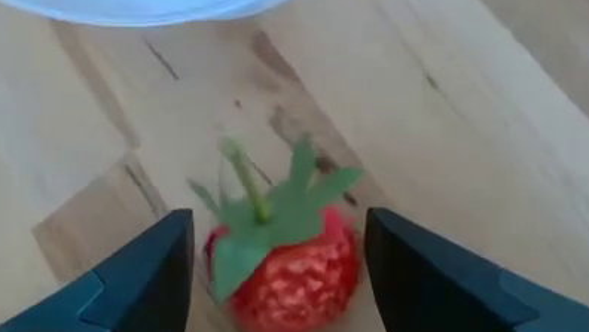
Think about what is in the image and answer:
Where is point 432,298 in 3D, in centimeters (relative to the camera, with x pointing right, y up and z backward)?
(2.1, -2.1, -7.9)

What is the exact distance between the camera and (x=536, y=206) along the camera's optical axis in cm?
11.1

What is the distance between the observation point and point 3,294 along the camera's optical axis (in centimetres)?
13.4

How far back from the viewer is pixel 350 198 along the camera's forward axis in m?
0.118

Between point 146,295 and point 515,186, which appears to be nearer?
point 146,295

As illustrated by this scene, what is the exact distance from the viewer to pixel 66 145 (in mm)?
133

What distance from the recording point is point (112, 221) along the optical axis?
0.129 m

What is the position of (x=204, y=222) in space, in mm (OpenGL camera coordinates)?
(-24, -15, -124)

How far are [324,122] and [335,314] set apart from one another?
0.147ft

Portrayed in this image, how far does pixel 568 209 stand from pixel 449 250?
4.0cm

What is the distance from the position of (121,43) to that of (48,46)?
0.025 m

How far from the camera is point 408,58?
0.384ft

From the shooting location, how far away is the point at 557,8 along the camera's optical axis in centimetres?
11.2

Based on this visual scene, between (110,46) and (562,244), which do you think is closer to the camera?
(562,244)

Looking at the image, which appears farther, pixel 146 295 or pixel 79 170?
pixel 79 170

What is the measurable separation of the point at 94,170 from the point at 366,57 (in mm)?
79

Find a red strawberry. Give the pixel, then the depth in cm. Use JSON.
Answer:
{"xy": [287, 276], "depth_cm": 10.5}

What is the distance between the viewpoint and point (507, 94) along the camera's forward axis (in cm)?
11.3
